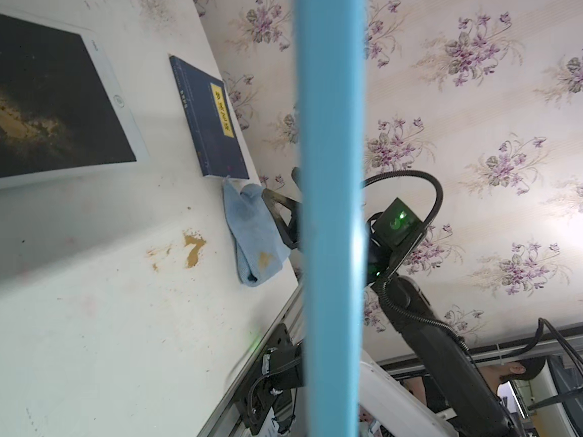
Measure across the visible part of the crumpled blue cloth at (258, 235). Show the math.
Real span ≈ 17.0 cm
Edge pixels: (248, 183), (268, 279)
Span in pixels = √((268 − 248)² + (279 − 183)²) = 98 px
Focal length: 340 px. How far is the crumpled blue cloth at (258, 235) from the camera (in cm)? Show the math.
Depth = focal length × real span / span in pixels = 340 × 17.0 / 98 = 59.0 cm
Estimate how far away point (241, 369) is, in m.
0.520
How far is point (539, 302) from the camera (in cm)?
79.3
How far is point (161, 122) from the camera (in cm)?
49.1
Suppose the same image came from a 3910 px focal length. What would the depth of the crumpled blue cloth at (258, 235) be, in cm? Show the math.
Depth = focal length × real span / span in pixels = 3910 × 17.0 / 98 = 678.3 cm
